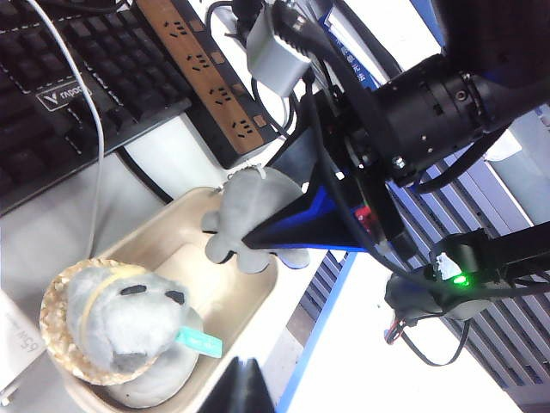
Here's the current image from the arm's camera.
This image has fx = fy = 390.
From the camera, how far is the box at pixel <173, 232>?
Looks like 34.1 centimetres.

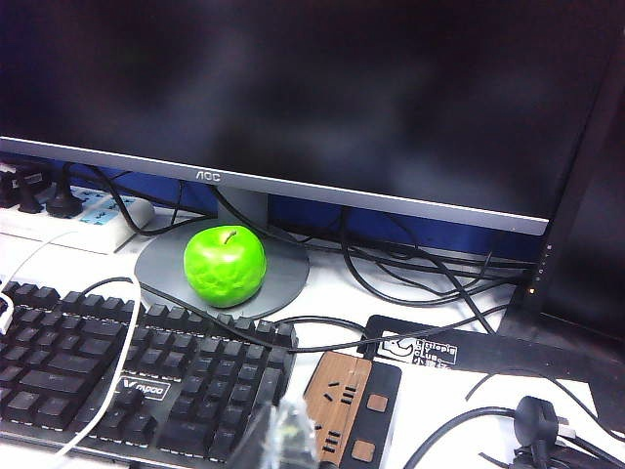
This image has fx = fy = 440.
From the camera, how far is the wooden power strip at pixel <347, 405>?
Looks like 33.9 centimetres.

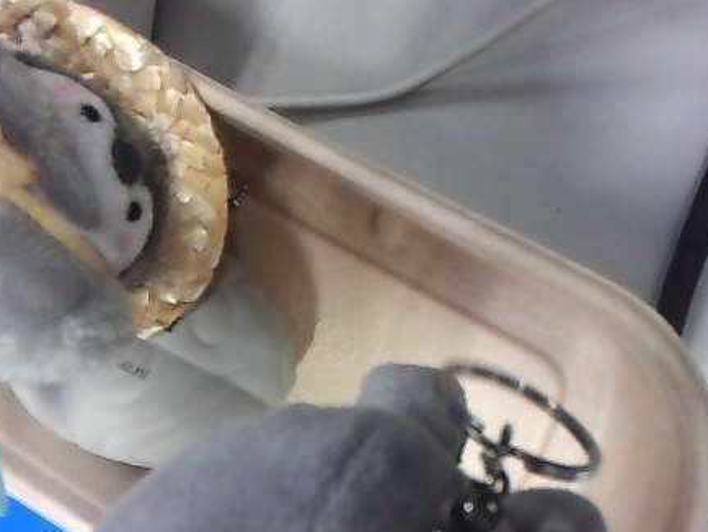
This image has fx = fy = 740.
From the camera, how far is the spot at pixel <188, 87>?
Looks like 15.4 centimetres.

